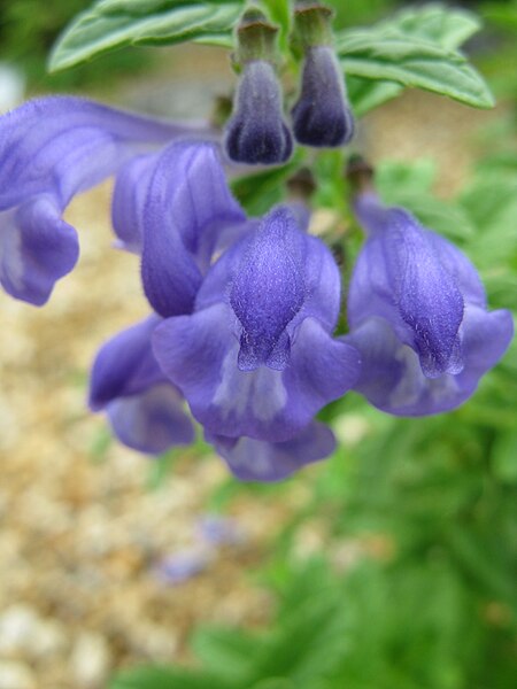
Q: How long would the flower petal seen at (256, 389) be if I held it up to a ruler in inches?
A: around 0.7 in
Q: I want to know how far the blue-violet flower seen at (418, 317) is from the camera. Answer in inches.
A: around 5.1 in
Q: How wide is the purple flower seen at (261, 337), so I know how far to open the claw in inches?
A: around 0.7 in
